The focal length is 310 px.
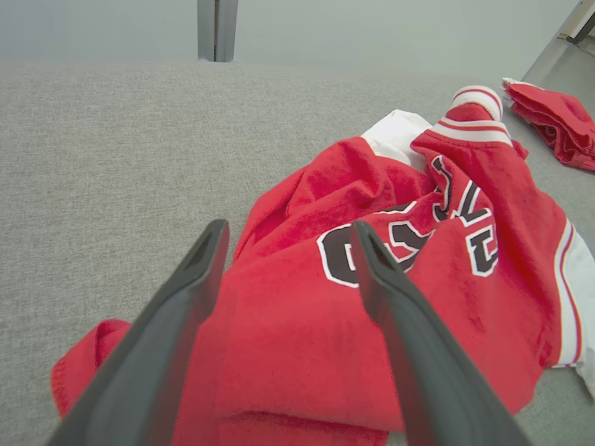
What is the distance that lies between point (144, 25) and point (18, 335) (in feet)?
1.989

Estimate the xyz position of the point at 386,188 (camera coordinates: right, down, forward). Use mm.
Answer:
(60, -24, 208)

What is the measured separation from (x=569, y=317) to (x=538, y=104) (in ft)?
1.051

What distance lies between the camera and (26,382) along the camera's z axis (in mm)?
126

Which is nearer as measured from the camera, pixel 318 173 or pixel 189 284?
pixel 189 284

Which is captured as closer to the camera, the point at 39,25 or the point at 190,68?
the point at 190,68

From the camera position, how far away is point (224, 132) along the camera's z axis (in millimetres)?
254

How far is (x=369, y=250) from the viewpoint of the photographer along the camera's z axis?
0.092 meters

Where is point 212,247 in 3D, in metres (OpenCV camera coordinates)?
(-0.026, 0.007, 0.090)

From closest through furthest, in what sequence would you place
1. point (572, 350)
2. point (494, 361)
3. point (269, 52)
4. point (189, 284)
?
point (189, 284) → point (494, 361) → point (572, 350) → point (269, 52)

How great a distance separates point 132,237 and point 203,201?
0.051m

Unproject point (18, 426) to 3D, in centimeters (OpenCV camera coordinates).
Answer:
(-11.9, 8.8, 11.7)

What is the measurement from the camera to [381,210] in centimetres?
20.2

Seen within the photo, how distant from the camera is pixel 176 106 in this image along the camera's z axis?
266 mm

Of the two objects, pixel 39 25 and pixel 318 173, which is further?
pixel 39 25

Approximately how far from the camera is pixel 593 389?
0.210 metres

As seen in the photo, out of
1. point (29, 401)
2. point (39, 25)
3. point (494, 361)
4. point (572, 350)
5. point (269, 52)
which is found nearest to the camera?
point (29, 401)

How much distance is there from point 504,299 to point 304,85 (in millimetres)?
288

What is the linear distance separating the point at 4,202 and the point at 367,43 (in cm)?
78.4

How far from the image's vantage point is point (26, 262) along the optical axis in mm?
153

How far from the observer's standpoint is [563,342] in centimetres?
20.0

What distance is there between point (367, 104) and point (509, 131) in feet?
0.691

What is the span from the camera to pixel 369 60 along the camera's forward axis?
2.496ft
